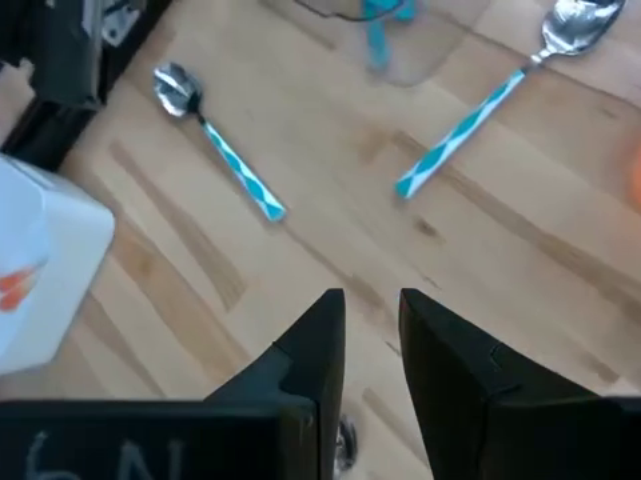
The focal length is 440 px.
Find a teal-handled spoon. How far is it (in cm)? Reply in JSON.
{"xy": [574, 20], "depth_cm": 28.6}
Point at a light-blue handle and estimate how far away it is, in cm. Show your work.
Location: (426, 167)
Endpoints: (399, 194), (519, 69)
Span in the image = √((519 - 399)² + (194 - 69)²) = 173 px
True span ≈ 12.0 cm
Depth = focal length × true span / span in the image = 440 × 12.0 / 173 = 30.5 cm
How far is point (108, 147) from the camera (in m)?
0.459
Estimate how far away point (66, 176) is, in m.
0.477
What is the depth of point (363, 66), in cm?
36.1
